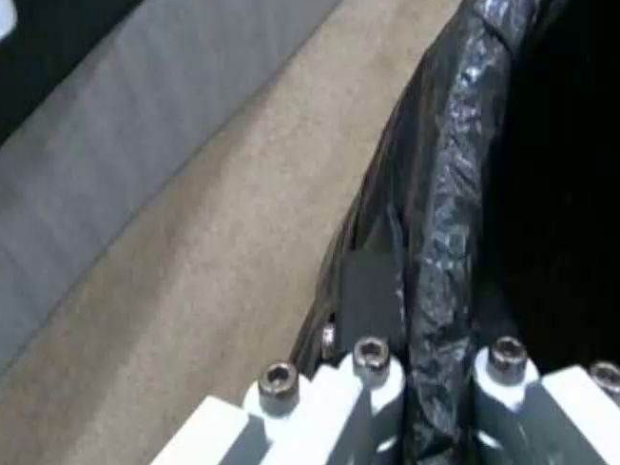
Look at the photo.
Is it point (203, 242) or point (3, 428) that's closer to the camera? Point (3, 428).
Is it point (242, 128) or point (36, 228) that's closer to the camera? Point (36, 228).
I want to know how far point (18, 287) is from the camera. 48.3cm.
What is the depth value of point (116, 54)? 48.5cm.
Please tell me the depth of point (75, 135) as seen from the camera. 48.1cm.
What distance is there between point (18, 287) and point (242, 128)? 29.7cm.
